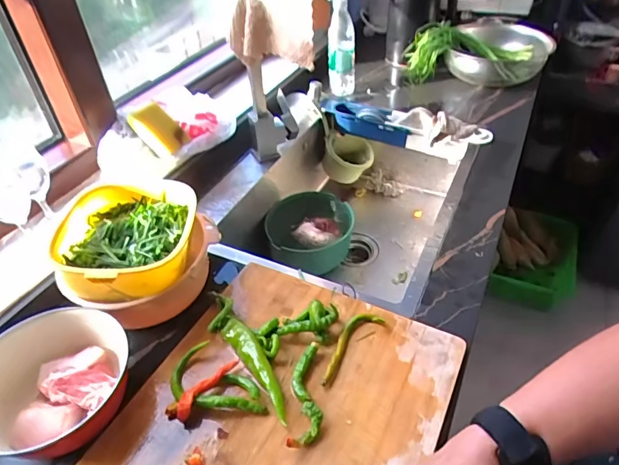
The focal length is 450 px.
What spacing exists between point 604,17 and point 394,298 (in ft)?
3.102

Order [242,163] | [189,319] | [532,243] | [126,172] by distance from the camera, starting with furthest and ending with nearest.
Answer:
1. [532,243]
2. [242,163]
3. [126,172]
4. [189,319]

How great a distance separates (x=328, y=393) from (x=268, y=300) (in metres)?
0.165

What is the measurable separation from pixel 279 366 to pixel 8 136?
2.353 ft

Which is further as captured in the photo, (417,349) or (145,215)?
(145,215)

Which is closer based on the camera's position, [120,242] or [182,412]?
[182,412]

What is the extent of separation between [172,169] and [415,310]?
1.714ft

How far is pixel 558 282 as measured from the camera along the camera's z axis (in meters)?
1.493

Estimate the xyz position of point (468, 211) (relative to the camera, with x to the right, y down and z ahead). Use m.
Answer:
(0.296, -0.040, 0.829)

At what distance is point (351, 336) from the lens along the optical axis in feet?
1.928

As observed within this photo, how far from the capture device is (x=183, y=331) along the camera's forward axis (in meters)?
0.637

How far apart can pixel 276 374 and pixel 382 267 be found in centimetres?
47.9

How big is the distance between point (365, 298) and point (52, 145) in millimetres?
669

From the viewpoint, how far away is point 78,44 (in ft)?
2.446

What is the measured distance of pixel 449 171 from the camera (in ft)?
3.580

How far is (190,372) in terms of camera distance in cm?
56.8

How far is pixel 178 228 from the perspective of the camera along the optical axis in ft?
2.098

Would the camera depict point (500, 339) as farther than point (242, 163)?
Yes

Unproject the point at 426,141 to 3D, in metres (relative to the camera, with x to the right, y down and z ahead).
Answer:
(0.265, -0.205, 1.008)

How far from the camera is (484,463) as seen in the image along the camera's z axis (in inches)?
12.43

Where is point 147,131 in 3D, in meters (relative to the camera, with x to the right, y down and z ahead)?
(-0.305, -0.192, 0.845)

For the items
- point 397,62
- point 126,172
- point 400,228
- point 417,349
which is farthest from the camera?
point 397,62

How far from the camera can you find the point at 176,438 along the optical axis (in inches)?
19.68
